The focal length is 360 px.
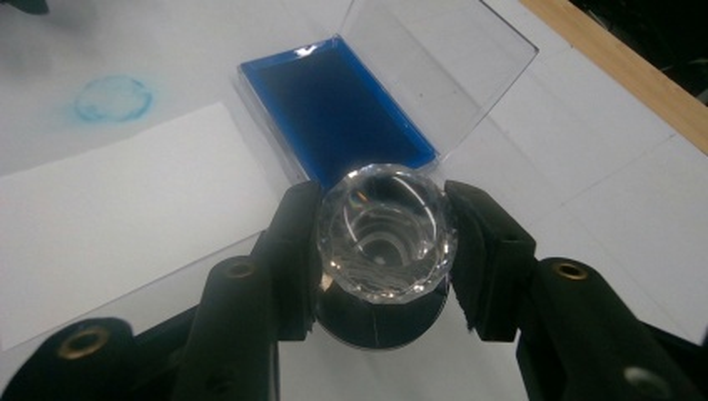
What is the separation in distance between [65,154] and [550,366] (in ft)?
0.90

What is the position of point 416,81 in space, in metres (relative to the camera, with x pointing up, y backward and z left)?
(0.098, -0.298, -0.052)

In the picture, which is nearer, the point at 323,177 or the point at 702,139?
the point at 323,177

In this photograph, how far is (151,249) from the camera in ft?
0.66

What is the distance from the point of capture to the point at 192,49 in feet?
0.94

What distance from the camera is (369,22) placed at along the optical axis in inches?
13.03

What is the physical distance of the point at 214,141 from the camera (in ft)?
0.80

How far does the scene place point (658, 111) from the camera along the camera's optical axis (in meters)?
0.35

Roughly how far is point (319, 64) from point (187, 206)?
141mm

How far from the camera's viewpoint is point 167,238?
206 millimetres

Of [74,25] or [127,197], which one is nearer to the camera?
[127,197]

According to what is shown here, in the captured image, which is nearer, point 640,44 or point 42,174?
point 42,174

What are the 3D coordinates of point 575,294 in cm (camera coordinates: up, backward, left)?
(-1.6, -6.2, -3.8)

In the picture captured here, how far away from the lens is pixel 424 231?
0.09 meters

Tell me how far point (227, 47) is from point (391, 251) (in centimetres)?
26.5

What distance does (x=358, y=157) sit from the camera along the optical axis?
23.4 cm

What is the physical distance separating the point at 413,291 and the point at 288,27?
29.4 cm

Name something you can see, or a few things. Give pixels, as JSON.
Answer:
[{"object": "clear faceted knob", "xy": [384, 229]}]
